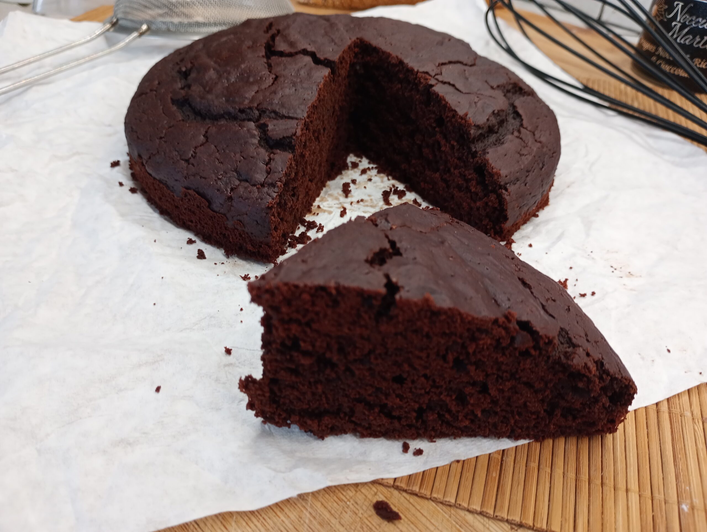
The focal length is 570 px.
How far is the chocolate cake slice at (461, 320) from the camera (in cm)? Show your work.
Edges: (240, 379), (635, 389)
Actual size ≈ 12.8 cm
Apparent size = √((635 − 240)² + (389 − 379)²) = 395 px
Depth = focal length × actual size / apparent size = 570 × 12.8 / 395 = 18.5 cm
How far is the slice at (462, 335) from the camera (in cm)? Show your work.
Edges: (240, 379), (637, 389)
Actual size ≈ 12.8 cm
Apparent size = √((637 − 240)² + (389 − 379)²) = 397 px
Depth = focal length × actual size / apparent size = 570 × 12.8 / 397 = 18.4 cm
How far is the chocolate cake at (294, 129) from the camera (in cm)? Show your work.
Edges: (129, 151), (554, 112)
Actual size ≈ 21.9 cm
Apparent size = √((554 − 129)² + (151 − 112)²) = 427 px
Depth = focal length × actual size / apparent size = 570 × 21.9 / 427 = 29.2 cm
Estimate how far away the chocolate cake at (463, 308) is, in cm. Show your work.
Edges: (238, 385), (637, 390)
Actual size ≈ 12.9 cm
Apparent size = √((637 − 238)² + (390 − 385)²) = 399 px
Depth = focal length × actual size / apparent size = 570 × 12.9 / 399 = 18.4 cm
